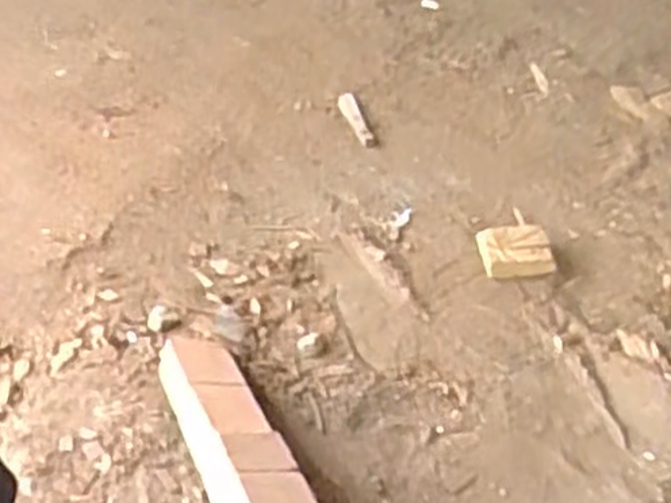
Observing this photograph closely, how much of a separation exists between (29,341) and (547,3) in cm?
84.2

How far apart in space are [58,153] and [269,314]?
365 millimetres

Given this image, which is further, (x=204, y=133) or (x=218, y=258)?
(x=204, y=133)

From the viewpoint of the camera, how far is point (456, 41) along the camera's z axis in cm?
118.5

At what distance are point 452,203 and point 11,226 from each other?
0.461 meters

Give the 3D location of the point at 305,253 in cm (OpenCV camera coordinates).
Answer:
(-3.0, 0.2, 88.8)

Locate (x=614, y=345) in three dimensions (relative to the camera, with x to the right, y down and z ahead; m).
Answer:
(0.246, 0.083, 0.798)

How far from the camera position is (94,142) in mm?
1026

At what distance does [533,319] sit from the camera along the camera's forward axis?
0.826m

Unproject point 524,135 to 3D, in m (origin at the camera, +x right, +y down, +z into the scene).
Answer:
(0.213, -0.131, 1.021)

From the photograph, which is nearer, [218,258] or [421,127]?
[218,258]

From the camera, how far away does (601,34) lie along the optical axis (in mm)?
1178

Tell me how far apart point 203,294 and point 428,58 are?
476mm

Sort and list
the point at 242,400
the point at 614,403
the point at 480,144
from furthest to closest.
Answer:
the point at 480,144, the point at 614,403, the point at 242,400

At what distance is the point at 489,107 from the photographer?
3.509 feet

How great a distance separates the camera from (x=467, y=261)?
880mm

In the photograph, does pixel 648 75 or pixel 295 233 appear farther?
pixel 648 75

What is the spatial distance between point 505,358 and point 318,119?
40.3 cm

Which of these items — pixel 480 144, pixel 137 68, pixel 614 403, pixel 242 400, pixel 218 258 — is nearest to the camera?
pixel 242 400

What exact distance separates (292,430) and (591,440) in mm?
246

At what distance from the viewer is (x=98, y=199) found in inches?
37.69

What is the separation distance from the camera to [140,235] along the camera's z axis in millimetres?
912

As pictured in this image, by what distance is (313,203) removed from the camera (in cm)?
95.0
